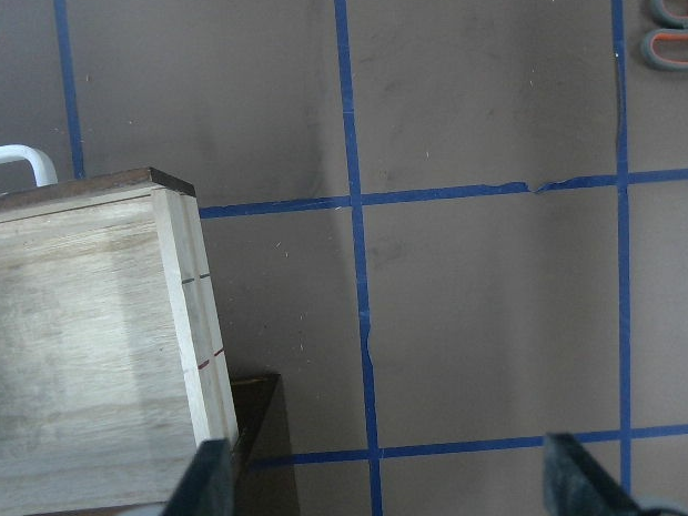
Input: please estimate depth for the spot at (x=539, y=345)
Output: 47.2 cm
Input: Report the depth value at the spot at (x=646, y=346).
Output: 47.2 cm
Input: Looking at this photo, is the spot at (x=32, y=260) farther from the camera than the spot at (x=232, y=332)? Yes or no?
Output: no
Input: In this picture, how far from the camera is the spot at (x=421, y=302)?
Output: 46.8 cm
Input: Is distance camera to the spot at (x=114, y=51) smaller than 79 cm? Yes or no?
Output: yes
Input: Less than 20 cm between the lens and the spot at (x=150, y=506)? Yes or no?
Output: no
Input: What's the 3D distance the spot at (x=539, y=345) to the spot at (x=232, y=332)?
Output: 28.2 cm
